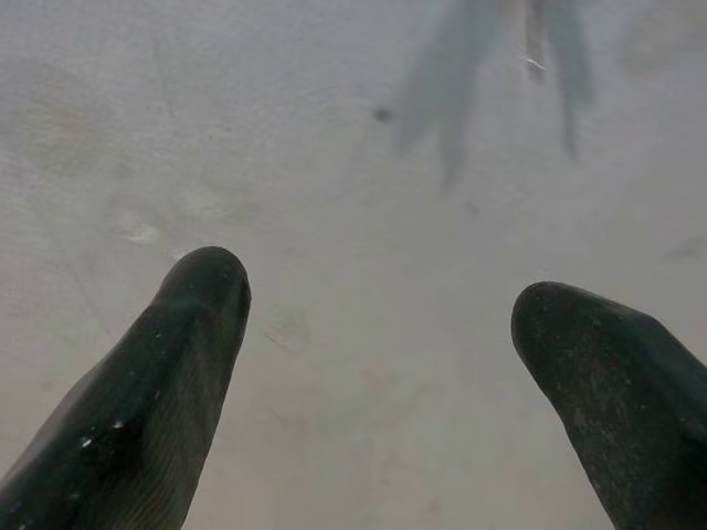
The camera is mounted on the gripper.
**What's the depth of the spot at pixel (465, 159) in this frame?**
25.8 centimeters.

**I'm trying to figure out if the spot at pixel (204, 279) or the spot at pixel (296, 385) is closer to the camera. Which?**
The spot at pixel (204, 279).

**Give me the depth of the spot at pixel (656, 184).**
28.7 centimeters.

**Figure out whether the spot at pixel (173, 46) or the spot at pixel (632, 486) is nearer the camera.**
The spot at pixel (632, 486).

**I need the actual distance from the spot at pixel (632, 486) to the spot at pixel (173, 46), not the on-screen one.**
23.2 centimeters.

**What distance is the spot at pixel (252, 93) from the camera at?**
22.3 centimeters.

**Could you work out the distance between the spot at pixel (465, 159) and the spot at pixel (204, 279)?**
20.4 centimeters.

